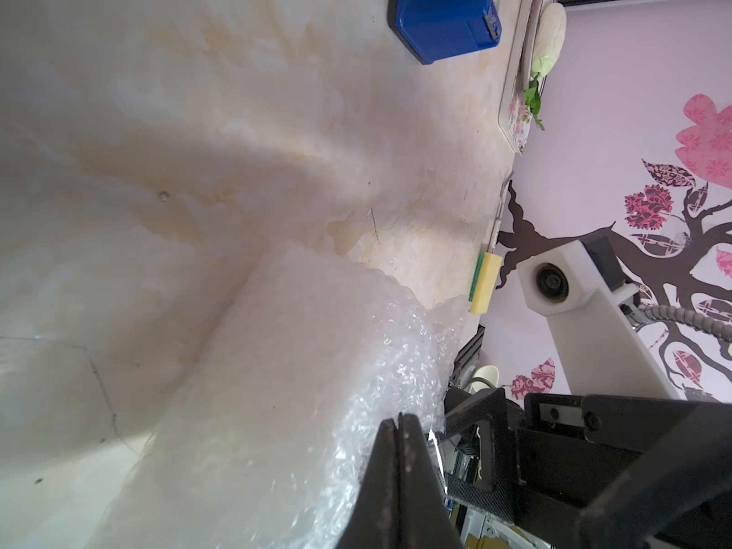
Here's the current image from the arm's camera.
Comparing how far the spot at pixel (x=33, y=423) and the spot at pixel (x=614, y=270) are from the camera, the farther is the spot at pixel (x=614, y=270).
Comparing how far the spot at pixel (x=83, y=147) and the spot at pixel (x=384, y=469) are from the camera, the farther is the spot at pixel (x=83, y=147).
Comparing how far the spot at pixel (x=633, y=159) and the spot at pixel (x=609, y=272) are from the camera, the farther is the spot at pixel (x=633, y=159).
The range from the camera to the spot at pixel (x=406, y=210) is 29 cm.
